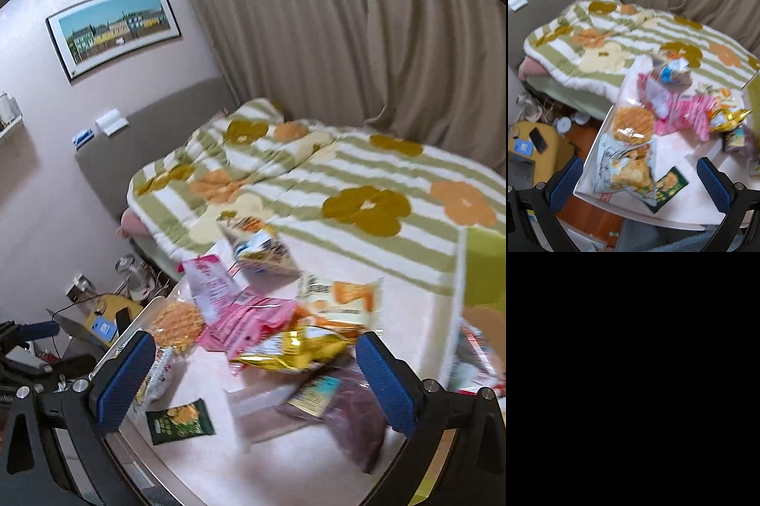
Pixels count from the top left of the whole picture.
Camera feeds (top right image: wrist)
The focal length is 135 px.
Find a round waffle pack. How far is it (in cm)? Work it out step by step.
Pixel: (633, 124)
Endpoints: (612, 122), (654, 129)
Size in the image = √((654 − 612)² + (129 − 122)²) = 43 px
Physical size ≈ 8.8 cm
Distance from the camera = focal length × physical size ÷ size in the image = 135 × 8.8 ÷ 43 = 27.6 cm
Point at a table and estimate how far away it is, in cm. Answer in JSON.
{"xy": [684, 212], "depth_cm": 22.1}
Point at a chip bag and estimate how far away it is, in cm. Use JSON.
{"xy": [625, 170], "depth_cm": 19.3}
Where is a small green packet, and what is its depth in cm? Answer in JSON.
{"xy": [669, 187], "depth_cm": 24.1}
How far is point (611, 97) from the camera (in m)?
0.526
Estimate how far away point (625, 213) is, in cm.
20.2
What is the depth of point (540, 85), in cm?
68.8
